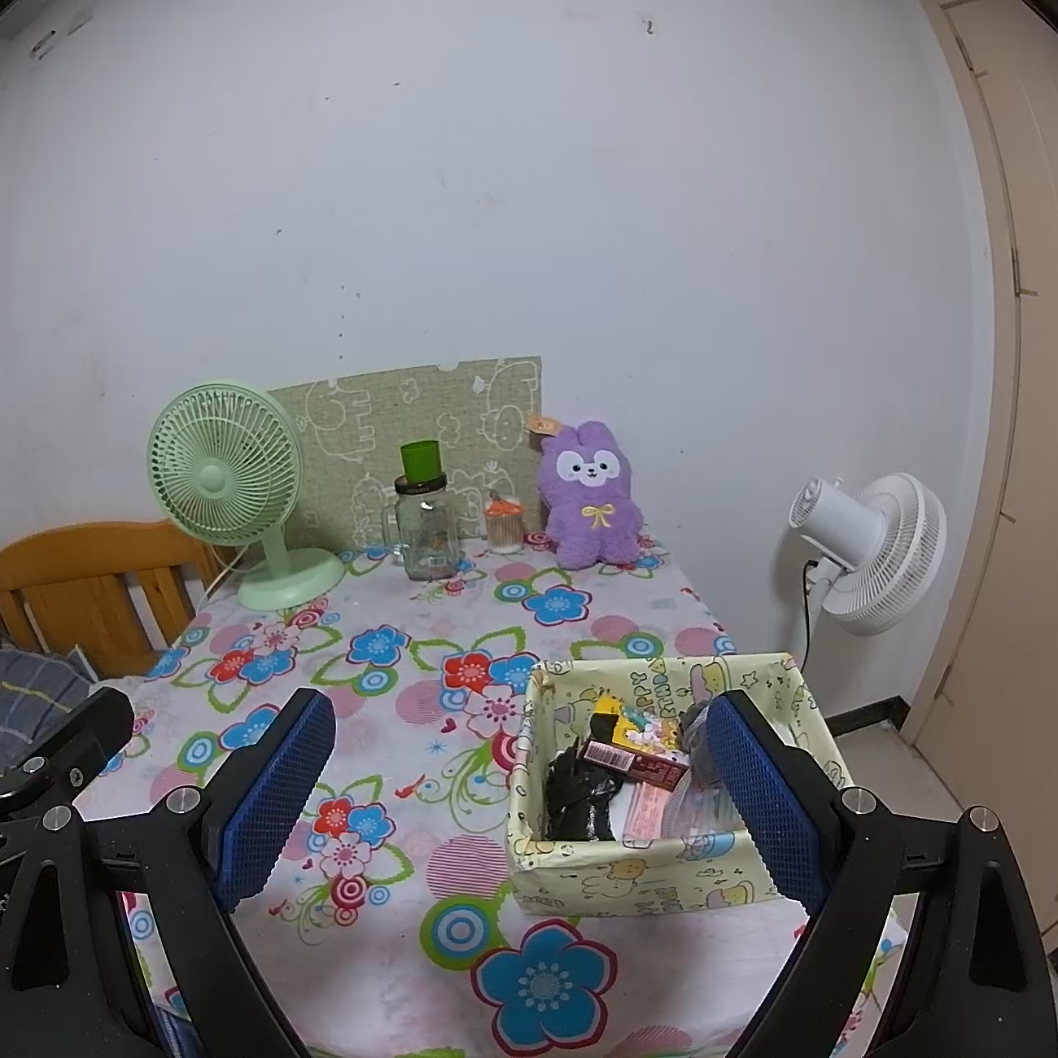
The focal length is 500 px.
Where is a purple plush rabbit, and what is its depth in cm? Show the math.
Location: (591, 496)
Endpoints: (544, 503), (632, 489)
Apparent span = sqrt((632 - 544)^2 + (503 - 489)^2) = 89 px
Real span ≈ 12.8 cm
Depth = focal length * real span / apparent span = 500 * 12.8 / 89 = 71.9 cm
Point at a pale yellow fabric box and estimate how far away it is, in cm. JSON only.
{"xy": [653, 875], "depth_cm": 22.1}
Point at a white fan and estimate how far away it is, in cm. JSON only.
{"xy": [869, 553], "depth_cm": 66.8}
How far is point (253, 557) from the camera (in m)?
0.812
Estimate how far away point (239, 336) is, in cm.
65.4
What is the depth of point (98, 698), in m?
0.101
